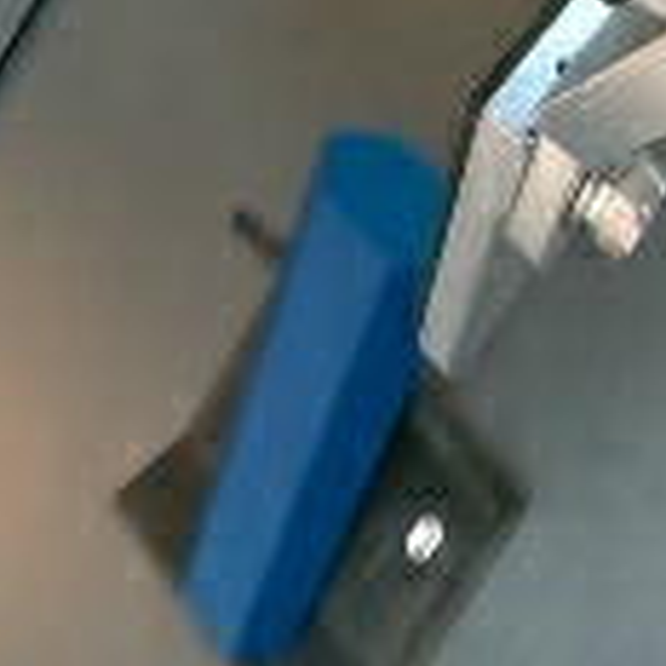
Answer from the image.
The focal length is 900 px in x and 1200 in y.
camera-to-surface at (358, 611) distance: 14 inches
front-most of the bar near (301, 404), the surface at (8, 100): The bar near (301, 404)
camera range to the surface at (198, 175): 16 inches
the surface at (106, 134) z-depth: 16 inches
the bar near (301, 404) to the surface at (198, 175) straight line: 6 inches
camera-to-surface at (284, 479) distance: 11 inches
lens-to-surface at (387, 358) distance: 10 inches
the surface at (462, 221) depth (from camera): 5 inches
